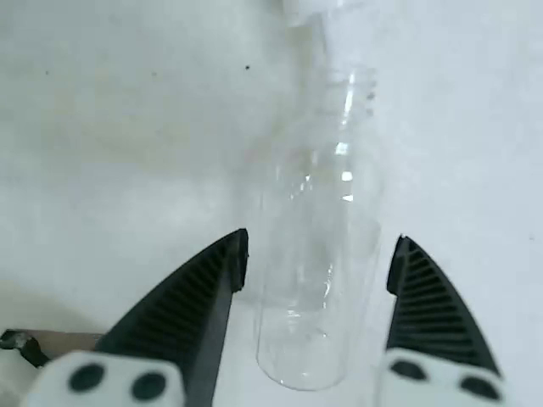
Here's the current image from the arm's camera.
[INFO] estimated depth of the surface at (485, 319): 0.166 m
[INFO] depth reading for the surface at (392, 51): 0.122 m
[INFO] camera range to the surface at (394, 228): 0.149 m
[INFO] camera-to-surface at (511, 314) distance: 0.165 m
